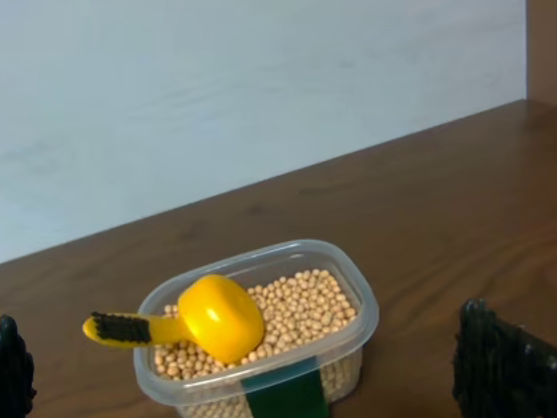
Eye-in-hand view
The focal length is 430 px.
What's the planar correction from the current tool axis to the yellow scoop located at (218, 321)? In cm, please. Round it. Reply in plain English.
It's 1cm to the left and 11cm down in the gripper's frame.
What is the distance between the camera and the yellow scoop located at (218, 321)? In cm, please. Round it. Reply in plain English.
Roughly 28cm.
